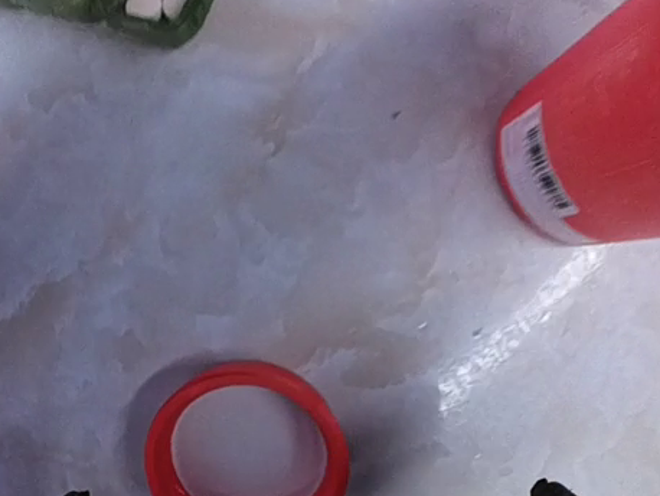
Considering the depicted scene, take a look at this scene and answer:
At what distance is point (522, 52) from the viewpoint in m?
0.145

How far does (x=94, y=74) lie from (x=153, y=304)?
0.234 ft

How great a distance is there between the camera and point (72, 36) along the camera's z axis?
0.135 meters

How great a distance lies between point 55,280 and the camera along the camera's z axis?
13.1 centimetres

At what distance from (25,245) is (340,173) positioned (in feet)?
0.309

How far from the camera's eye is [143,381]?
13.1 centimetres

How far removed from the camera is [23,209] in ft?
0.432

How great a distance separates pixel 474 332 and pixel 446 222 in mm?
32

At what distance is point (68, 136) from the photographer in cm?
13.4

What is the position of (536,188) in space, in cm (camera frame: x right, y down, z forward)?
(5.1, -1.5, 12.0)

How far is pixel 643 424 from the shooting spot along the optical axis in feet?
0.462

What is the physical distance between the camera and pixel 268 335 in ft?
0.441

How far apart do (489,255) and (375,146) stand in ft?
0.145

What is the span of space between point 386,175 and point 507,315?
5.3 centimetres

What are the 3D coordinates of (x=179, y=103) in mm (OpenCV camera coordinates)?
(-42, -41, 137)

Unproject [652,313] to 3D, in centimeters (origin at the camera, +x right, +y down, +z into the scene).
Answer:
(10.5, 2.0, 14.3)

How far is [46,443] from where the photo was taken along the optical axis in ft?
0.419

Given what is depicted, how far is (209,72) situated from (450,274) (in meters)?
0.089
